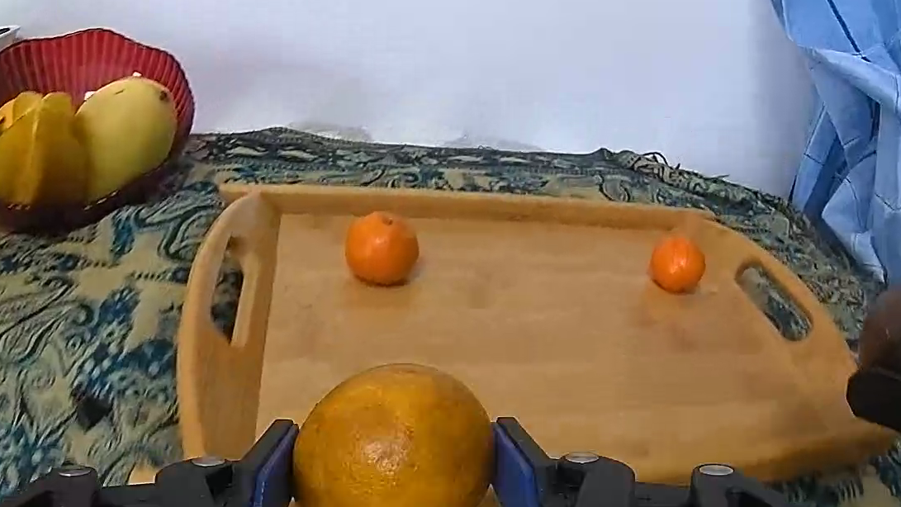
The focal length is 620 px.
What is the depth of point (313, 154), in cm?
55.2
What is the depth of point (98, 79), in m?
0.492
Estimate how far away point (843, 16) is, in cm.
53.4
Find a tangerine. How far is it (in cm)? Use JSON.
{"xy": [380, 241], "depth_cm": 33.5}
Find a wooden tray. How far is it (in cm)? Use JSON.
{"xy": [535, 300], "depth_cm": 35.1}
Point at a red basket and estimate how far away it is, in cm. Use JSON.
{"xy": [81, 62], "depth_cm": 48.8}
